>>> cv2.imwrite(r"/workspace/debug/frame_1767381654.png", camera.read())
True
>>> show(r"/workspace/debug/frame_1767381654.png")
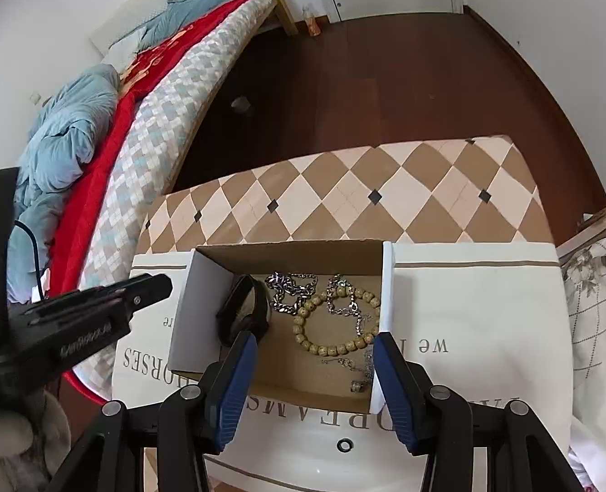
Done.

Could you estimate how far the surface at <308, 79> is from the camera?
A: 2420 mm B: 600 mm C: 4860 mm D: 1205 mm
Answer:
D
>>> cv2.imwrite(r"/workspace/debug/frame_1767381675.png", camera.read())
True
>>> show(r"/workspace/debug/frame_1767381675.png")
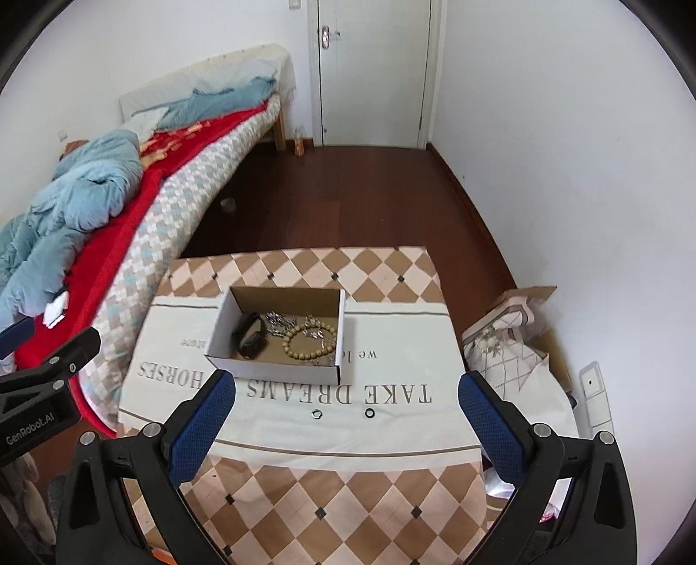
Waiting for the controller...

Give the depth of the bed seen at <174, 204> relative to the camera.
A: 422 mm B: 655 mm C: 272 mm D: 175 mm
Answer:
B
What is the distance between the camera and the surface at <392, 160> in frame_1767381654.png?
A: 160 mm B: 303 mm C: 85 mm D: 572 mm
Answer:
B
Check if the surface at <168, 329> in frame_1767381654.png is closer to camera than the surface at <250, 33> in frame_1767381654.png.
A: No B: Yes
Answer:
B
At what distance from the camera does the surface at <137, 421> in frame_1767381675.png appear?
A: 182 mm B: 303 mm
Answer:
B
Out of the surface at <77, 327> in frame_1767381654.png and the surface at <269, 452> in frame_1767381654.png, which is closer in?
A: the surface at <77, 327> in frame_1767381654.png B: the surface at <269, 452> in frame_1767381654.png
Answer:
A
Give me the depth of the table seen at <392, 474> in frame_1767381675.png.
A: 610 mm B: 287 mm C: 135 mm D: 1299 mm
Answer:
B
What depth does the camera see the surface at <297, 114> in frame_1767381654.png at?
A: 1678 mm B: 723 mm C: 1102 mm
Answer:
C
